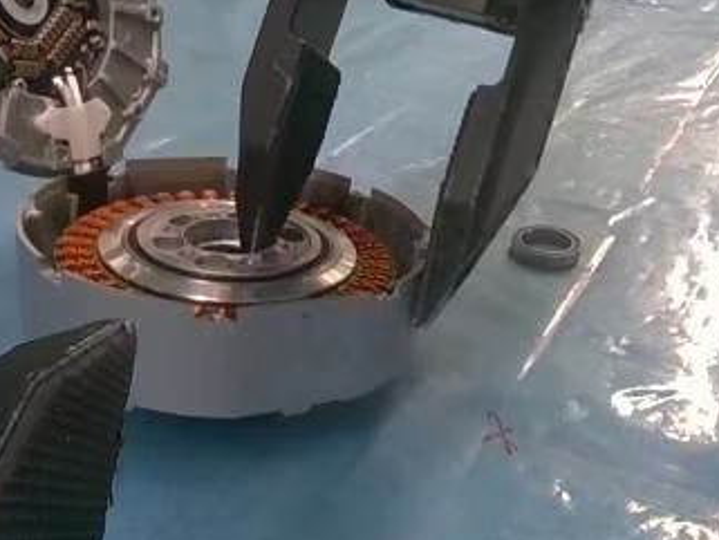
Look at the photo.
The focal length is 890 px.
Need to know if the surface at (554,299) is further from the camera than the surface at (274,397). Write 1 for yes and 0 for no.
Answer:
1
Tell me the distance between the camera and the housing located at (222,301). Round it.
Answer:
18cm.
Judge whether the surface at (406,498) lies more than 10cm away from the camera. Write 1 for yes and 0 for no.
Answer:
1
